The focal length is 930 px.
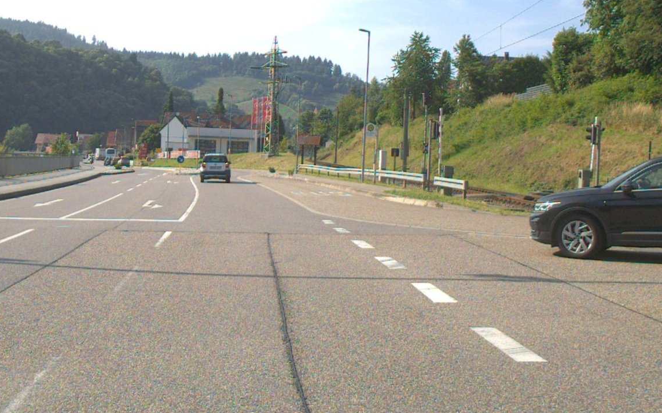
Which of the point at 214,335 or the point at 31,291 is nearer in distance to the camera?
the point at 214,335

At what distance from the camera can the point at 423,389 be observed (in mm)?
6425

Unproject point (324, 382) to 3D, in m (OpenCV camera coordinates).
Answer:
(-0.04, 1.14, 6.43)

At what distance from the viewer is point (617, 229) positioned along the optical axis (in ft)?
49.2

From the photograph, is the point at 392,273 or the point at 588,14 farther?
the point at 588,14

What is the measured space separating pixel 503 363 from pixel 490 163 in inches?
2249

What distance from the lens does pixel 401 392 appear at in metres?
6.29

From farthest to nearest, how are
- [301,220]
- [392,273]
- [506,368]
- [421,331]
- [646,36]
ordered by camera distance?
[646,36], [301,220], [392,273], [421,331], [506,368]

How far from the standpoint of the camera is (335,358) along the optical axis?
7.31m

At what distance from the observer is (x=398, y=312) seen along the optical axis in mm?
9606

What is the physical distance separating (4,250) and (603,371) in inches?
400

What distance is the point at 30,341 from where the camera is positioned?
746 centimetres

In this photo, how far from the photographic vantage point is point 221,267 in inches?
511

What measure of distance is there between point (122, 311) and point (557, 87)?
66900mm

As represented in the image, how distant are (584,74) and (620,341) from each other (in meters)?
62.6

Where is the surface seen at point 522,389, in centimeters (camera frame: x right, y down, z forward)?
(127, 117, 647)

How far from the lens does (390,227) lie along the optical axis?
20790mm

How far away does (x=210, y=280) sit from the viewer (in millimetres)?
11624

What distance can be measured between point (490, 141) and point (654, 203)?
201 ft

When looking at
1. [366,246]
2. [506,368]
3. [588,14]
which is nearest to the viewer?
[506,368]

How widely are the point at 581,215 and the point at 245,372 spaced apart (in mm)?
9666

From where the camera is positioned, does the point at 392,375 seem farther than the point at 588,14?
No

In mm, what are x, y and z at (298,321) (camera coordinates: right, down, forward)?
(-313, 1030, 8872)
